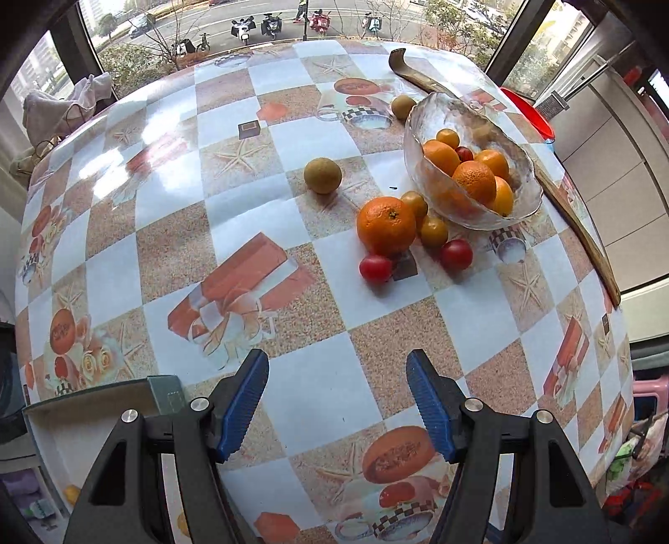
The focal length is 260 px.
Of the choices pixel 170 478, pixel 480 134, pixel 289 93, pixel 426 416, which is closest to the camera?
pixel 426 416

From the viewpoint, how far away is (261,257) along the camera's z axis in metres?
0.166

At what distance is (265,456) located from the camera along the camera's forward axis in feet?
0.438

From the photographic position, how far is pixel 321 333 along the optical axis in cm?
15.8

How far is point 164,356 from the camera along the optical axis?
0.141m

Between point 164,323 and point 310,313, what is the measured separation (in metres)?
0.103

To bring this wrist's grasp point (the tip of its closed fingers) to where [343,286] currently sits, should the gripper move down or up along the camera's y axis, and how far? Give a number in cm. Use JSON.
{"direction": "up", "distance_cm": 3.4}

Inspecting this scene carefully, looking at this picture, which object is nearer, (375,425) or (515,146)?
(375,425)

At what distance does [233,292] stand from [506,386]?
21.5cm

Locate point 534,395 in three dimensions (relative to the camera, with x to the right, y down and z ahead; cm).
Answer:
(17.2, 9.5, 16.1)

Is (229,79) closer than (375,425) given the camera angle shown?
No

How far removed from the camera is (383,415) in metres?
0.149

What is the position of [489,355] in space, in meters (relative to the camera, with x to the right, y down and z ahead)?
(0.115, 0.052, 0.166)

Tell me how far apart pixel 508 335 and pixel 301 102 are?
28.5cm

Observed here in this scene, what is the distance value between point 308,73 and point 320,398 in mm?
325

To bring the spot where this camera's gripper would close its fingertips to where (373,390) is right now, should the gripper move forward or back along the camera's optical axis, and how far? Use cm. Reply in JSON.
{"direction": "forward", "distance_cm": 2.2}

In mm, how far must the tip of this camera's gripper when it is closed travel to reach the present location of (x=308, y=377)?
34

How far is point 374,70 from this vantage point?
24.0 centimetres

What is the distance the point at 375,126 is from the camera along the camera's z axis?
0.687 ft

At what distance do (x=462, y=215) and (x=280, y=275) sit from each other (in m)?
0.130

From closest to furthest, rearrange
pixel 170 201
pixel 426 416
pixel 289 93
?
pixel 426 416 < pixel 170 201 < pixel 289 93

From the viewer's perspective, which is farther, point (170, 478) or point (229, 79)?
point (229, 79)

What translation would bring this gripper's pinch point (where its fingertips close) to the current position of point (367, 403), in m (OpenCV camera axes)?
(0.019, 0.039, 0.019)

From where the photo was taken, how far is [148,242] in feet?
0.523

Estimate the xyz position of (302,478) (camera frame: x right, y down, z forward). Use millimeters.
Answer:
(-22, 124, 132)

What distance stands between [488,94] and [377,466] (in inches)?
18.80

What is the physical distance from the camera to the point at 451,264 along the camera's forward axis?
16.9cm
